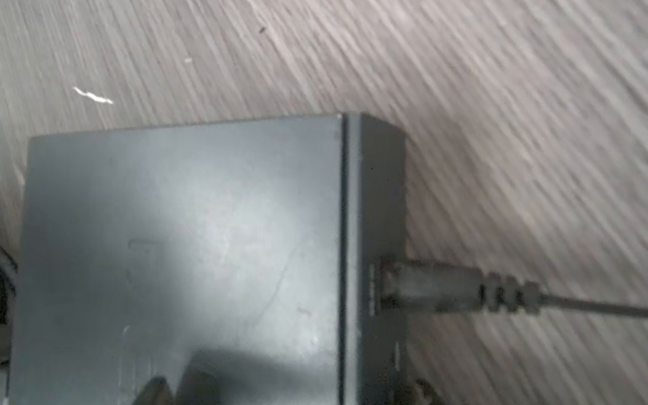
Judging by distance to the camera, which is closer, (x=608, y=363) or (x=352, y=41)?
(x=608, y=363)

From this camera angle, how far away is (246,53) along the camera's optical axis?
0.412ft

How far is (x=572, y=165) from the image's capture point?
0.298 ft

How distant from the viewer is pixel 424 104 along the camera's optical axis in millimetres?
103

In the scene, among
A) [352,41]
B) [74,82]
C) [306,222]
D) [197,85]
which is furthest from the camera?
[74,82]

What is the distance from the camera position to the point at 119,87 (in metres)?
0.15

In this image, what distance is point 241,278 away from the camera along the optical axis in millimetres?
92

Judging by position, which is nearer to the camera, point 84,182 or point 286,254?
point 286,254

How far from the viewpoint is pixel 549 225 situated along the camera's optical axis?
0.306 feet

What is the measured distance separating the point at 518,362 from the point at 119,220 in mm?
87

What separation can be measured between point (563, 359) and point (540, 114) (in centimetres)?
4.2

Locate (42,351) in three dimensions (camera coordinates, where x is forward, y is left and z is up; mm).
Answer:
(121, 71, -34)

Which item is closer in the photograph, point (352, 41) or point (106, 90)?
point (352, 41)

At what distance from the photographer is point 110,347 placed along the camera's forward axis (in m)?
0.11

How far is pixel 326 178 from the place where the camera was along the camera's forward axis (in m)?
0.08

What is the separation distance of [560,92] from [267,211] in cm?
5.9

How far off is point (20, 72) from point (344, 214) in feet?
0.54

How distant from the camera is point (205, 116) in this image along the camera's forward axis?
13.2 cm

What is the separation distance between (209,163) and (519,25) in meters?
0.07

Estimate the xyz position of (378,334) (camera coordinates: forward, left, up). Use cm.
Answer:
(8.9, -0.9, -2.1)

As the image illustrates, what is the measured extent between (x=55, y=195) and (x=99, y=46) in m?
0.06

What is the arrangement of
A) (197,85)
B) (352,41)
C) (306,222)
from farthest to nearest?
(197,85), (352,41), (306,222)

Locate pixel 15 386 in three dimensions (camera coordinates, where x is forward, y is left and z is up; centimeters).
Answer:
(12.6, 8.0, -4.4)
